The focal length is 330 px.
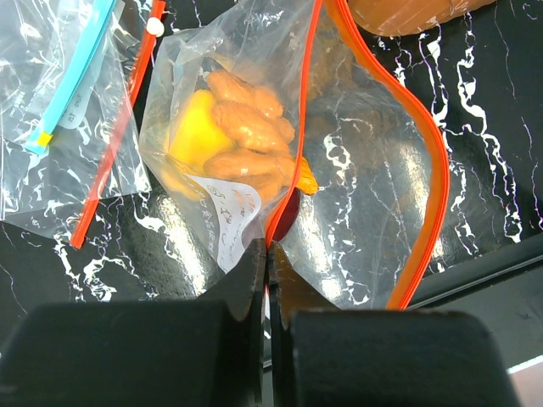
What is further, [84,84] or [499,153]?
[499,153]

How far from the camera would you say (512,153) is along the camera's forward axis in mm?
394

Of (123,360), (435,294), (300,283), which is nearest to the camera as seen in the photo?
(123,360)

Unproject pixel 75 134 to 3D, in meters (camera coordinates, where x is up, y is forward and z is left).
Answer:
(0.074, 0.336, 0.202)

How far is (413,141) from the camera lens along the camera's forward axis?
0.38m

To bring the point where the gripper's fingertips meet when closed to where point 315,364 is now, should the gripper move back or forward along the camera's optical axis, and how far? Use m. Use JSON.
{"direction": "back", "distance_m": 0.116}

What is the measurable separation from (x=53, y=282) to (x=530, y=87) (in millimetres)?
586

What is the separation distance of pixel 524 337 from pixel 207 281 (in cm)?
41.4

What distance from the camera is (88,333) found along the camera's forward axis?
33 mm

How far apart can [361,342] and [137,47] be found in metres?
0.37

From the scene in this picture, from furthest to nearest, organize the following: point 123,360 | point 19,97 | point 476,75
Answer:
1. point 476,75
2. point 19,97
3. point 123,360

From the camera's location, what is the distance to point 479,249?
1.333 feet

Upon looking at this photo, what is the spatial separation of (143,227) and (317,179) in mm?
198

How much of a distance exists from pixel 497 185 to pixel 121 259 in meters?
0.45

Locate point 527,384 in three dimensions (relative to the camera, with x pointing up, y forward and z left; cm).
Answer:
(-23.8, 43.9, -34.1)

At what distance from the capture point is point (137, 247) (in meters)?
0.36

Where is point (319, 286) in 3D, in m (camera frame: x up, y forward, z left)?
(-0.094, 0.389, -0.055)

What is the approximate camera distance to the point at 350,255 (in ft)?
1.27

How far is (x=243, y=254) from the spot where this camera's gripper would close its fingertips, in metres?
0.02

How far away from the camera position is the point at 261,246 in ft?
0.46

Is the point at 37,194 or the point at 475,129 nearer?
the point at 37,194

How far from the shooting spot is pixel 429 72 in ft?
1.21

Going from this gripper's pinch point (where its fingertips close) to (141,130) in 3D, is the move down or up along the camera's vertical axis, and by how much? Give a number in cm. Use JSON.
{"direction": "up", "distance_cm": 9.8}

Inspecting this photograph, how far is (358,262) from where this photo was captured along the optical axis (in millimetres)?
390

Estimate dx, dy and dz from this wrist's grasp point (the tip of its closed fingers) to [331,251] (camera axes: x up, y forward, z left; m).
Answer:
(-0.033, 0.236, -0.070)

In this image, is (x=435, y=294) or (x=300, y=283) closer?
(x=300, y=283)

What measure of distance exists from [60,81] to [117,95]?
5.0 cm
